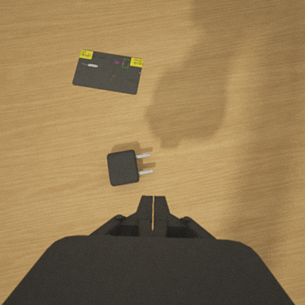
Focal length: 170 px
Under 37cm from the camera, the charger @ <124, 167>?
Yes.

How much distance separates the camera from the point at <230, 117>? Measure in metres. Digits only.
0.215

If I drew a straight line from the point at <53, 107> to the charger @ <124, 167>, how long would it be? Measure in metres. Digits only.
0.124

